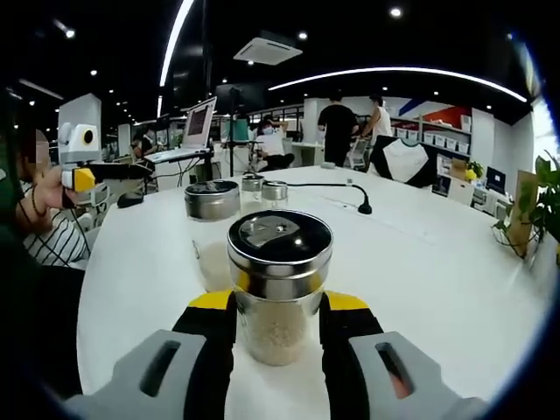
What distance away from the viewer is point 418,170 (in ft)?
2.759

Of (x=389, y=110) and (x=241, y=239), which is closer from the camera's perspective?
(x=241, y=239)

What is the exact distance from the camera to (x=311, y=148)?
3640mm

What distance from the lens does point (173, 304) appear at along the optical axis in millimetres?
165

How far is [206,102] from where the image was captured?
709 millimetres

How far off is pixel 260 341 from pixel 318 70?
4714mm

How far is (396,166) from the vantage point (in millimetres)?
949

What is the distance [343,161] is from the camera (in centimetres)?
232.1

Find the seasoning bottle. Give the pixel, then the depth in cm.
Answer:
[279, 283], 7.5 cm

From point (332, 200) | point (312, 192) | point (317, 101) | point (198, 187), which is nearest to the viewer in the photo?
point (198, 187)

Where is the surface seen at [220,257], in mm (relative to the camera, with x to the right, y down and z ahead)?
(-55, 45, 166)

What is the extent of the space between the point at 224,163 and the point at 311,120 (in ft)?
14.529

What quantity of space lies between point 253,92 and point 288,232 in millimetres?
2209

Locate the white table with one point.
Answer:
(437, 289)

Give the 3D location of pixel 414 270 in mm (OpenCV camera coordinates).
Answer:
(208, 92, 214)

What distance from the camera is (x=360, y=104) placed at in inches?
169.12

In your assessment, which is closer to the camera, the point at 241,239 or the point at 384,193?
the point at 241,239

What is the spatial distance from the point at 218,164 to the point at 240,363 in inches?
83.31

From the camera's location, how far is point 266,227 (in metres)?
0.096
